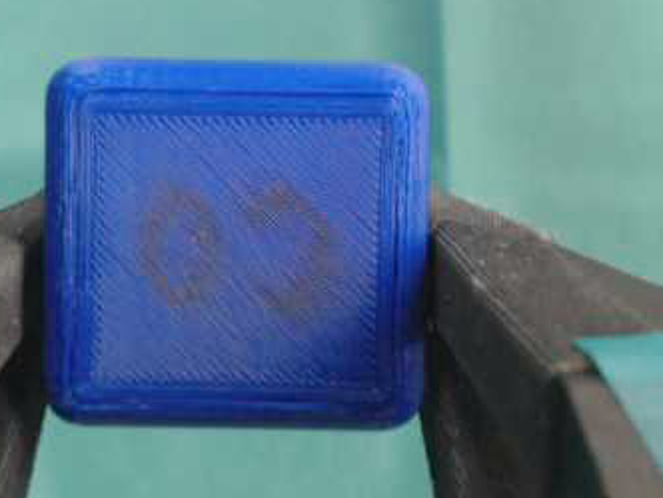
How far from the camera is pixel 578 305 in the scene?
0.119 m

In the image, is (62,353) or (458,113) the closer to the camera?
(62,353)

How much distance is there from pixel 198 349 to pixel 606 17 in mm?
331

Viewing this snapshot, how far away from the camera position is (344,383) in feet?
0.464

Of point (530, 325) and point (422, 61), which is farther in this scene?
point (422, 61)

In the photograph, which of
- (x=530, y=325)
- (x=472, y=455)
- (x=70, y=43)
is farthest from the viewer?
(x=70, y=43)

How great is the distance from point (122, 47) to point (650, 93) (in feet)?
0.582

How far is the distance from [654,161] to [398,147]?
0.306 meters

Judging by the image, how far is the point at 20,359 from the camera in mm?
143

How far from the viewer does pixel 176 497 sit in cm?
39.1

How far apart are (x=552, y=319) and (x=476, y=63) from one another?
0.324 metres

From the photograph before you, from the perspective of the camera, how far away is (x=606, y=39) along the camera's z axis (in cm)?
43.8

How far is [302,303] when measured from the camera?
14.1 cm

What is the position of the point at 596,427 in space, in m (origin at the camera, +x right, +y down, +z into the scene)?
(0.020, 0.013, 0.099)

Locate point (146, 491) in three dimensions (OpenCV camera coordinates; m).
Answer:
(-0.056, 0.074, 0.390)

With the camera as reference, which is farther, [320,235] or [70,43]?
[70,43]

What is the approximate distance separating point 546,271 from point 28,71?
31.4 centimetres

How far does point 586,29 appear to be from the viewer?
0.438 meters

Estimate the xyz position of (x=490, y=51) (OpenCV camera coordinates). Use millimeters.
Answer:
(53, -67, 432)

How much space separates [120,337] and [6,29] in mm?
300

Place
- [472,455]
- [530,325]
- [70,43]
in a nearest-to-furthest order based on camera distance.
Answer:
[530,325] → [472,455] → [70,43]

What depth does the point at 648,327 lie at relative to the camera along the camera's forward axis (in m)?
0.113

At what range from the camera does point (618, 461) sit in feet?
0.316
